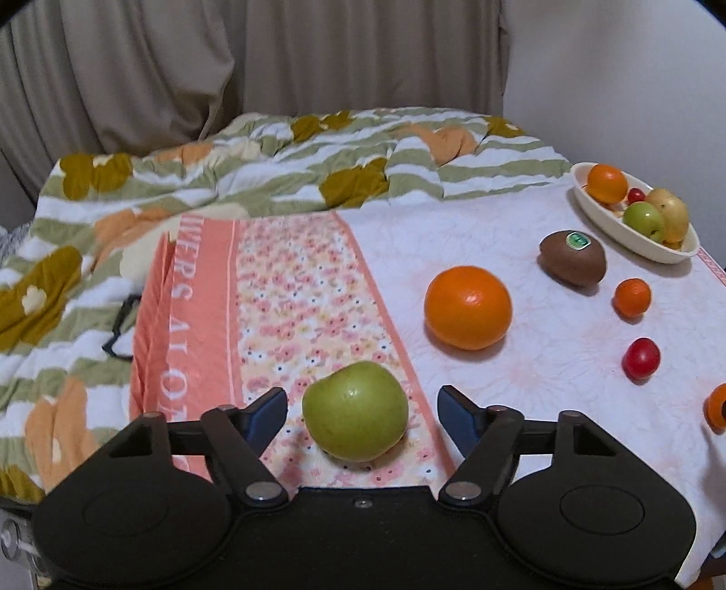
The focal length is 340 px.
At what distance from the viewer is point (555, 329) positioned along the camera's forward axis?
8.84 inches

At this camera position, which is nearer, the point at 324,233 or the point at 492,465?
the point at 492,465

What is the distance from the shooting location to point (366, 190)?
0.66 meters

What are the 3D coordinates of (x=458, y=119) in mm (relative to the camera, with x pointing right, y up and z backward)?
(330, 686, -1000)

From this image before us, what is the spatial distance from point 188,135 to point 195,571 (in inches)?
53.85

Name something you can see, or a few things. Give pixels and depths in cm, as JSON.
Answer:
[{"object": "green apple", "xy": [355, 418], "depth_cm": 13.8}]

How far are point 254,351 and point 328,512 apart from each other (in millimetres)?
178

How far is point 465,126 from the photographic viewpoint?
92.3 cm

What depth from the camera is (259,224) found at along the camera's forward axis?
34.1 centimetres

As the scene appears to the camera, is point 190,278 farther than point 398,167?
No

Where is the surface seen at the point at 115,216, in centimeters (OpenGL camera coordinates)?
(-58.8, 23.7, -61.7)

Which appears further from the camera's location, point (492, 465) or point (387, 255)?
point (387, 255)

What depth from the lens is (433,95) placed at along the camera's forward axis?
4.081 feet

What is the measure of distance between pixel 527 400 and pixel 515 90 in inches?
55.47

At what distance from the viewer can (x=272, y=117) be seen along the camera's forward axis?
1028mm

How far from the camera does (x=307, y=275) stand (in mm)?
266

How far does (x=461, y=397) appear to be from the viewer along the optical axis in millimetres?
129

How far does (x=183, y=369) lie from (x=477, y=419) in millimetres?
193
